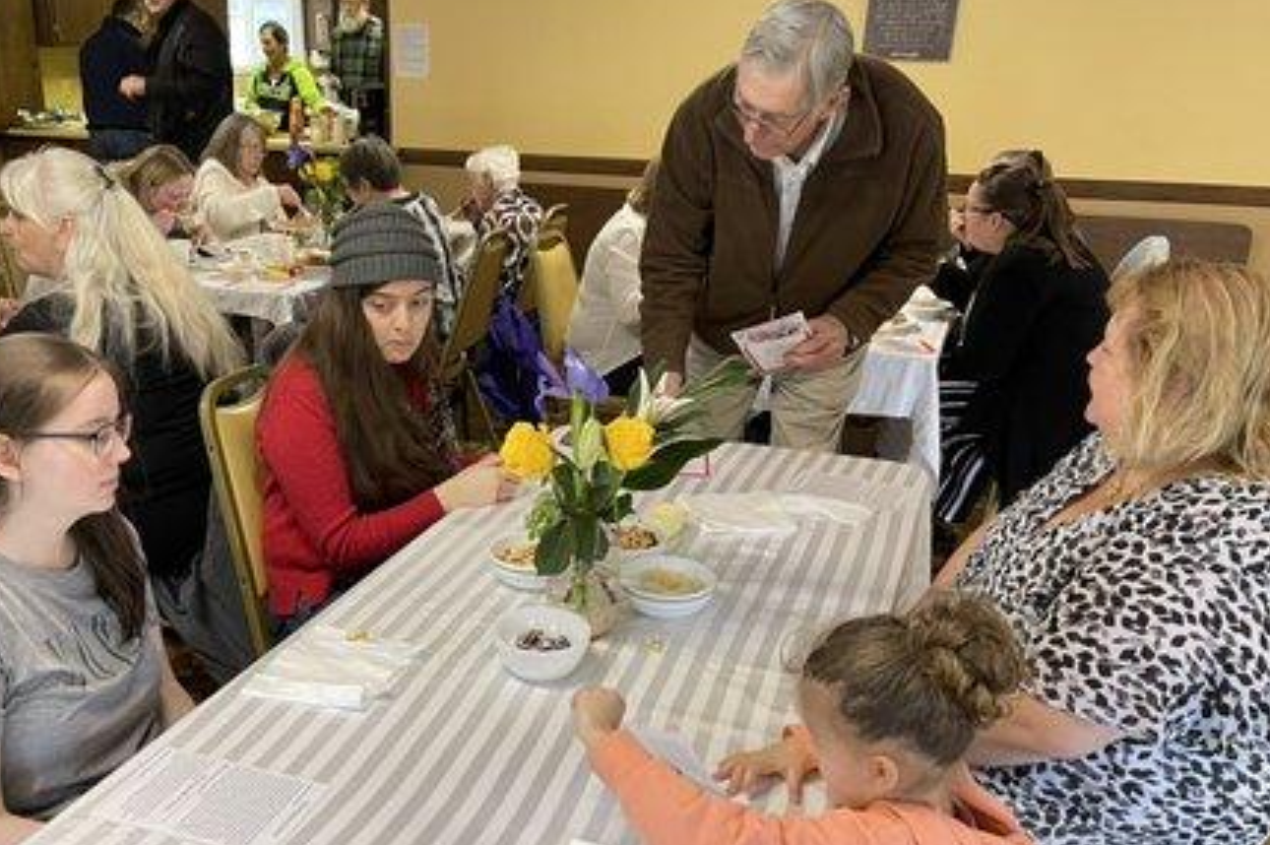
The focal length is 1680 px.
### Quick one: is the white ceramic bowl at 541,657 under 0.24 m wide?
Yes

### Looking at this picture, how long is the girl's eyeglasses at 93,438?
0.14 m

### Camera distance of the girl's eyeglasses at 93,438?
2.04 m

